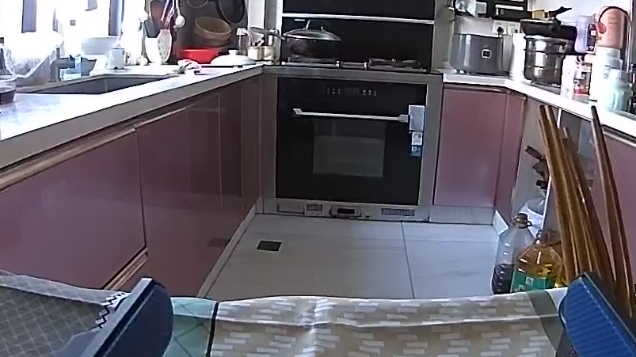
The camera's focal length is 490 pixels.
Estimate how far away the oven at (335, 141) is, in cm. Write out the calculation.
Physical size ≈ 81.8 cm
Endpoints: (274, 138), (434, 148)
Size in pixels = sqrt((434 - 274)^2 + (148 - 138)^2) = 160 px
Depth = focal length * physical size / size in pixels = 490 * 81.8 / 160 = 250.5 cm
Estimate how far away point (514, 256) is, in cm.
177.2
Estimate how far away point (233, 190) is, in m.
2.084
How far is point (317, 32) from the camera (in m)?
2.564
